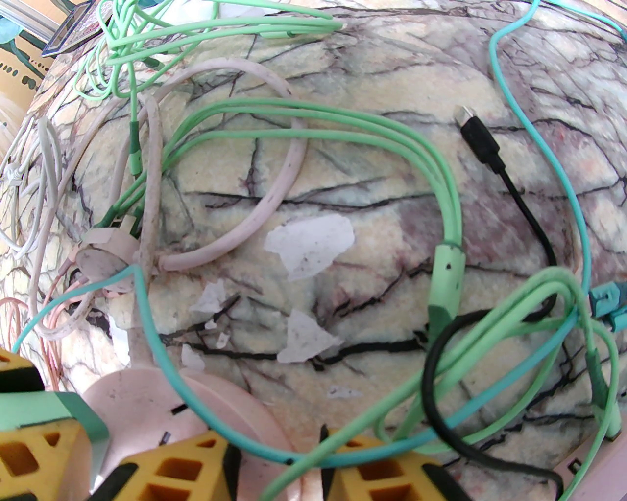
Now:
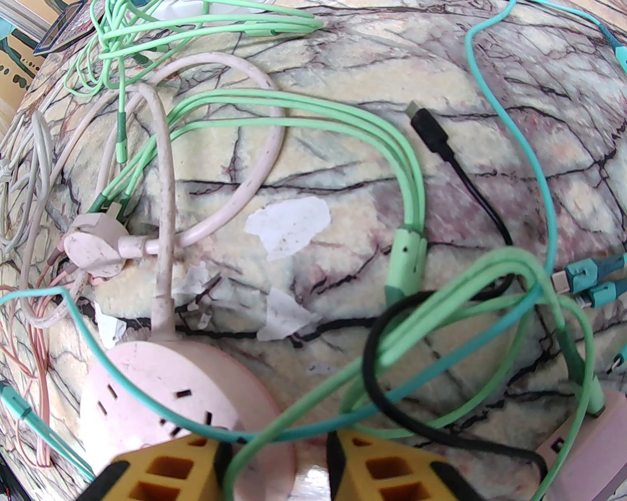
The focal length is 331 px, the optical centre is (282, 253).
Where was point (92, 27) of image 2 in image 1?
[100, 29]
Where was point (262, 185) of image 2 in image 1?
[284, 200]
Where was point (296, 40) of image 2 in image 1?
[314, 44]
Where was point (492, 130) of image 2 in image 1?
[519, 145]
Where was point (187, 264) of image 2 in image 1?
[204, 281]
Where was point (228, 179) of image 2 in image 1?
[246, 192]
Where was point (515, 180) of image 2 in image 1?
[543, 198]
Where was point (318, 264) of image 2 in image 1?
[341, 286]
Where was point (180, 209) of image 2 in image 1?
[195, 222]
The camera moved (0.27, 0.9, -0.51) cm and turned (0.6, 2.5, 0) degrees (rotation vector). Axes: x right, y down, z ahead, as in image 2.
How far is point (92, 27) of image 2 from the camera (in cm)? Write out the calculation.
In image 1: (100, 29)
Lens distortion: too large to triangulate
Depth ≈ 30.6 cm
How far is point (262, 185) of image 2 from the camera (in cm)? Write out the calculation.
In image 1: (284, 200)
Lens distortion: small
With the camera's turn undone = (284, 200) rotated by (-0.6, -2.5, 0) degrees = (270, 204)
Shift in y = 204 − 185 = 19 px
Pixels from centre = 204 − 253 = -49 px
Depth = (focal length × move down − pixels from centre × move ahead) / shift = (331 × 0.9 − (-49) × (-0.51)) / 19 = (297.9 − 24.99) / 19 = 272.91 / 19 = 14.4 cm
